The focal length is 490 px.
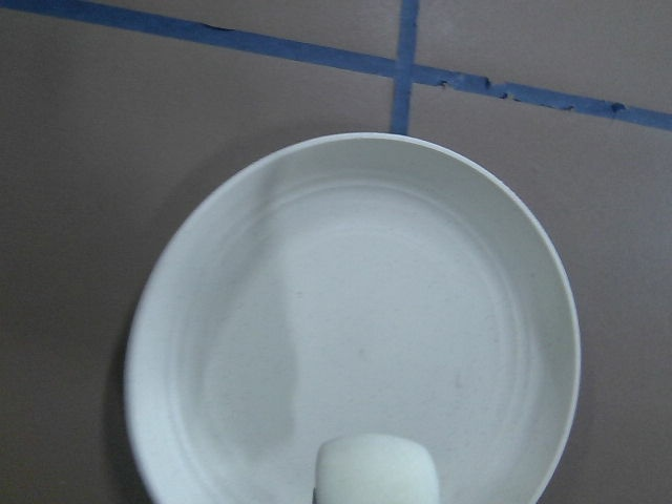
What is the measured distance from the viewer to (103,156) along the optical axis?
22.1 cm

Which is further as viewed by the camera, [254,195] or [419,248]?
[419,248]

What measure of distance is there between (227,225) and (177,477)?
108mm

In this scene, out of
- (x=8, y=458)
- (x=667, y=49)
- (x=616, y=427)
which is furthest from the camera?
(x=667, y=49)

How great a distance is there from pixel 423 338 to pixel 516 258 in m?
0.062

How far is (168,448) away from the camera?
204 mm

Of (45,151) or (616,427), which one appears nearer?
(45,151)

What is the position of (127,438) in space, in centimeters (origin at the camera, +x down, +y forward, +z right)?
(8.1, 21.5, -9.2)

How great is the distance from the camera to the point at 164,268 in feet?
0.654

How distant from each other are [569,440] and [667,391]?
0.068 meters

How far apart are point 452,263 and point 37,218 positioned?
19.4cm

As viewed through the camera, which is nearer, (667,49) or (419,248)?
(419,248)

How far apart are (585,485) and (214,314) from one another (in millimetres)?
215

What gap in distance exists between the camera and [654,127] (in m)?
0.286

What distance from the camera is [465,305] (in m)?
0.249

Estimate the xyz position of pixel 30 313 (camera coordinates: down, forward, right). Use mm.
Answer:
(25, 210, -132)

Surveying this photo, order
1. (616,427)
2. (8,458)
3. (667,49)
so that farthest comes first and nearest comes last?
(667,49), (616,427), (8,458)

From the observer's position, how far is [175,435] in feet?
0.681

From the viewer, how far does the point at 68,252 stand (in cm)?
21.5

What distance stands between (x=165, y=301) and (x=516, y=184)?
0.615ft

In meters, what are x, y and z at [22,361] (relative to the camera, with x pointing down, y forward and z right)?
(0.046, 0.208, -0.134)

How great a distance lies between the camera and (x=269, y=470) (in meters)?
0.222

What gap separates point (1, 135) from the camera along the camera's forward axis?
0.213m
